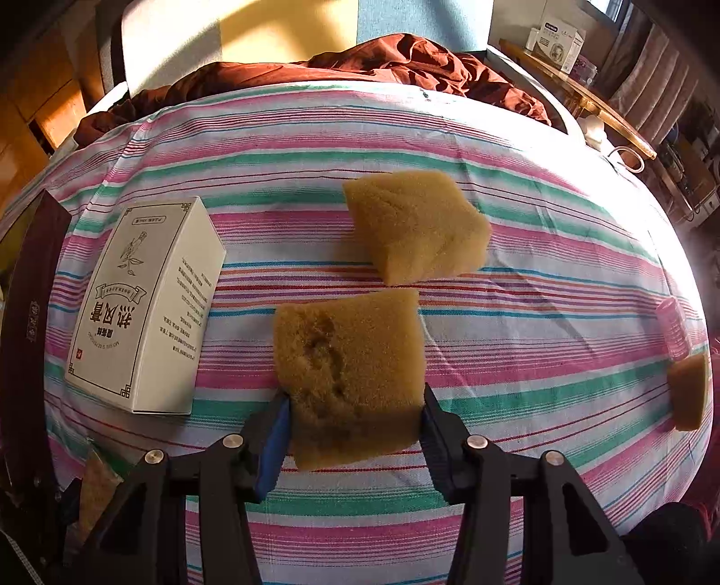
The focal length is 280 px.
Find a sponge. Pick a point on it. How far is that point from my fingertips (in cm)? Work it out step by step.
Where the fingertips would meet: at (356, 390), depth: about 12.9 cm
Sponge: at (348, 358), depth: about 10.3 cm
Ahead = object depth - fingertip depth = 10.3 - 12.9 = -2.6 cm
Right of the fingertips: about -0.3 cm
Down from the fingertips: about -2.0 cm
Straight-line distance = sqrt(ahead^2 + right^2 + down^2) = sqrt((-2.6)^2 + (-0.3)^2 + (-2.0)^2) = 3.3 cm
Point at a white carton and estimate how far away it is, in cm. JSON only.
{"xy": [136, 342], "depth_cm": 7.9}
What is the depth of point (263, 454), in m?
0.071
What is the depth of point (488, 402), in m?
0.128
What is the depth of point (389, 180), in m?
0.135
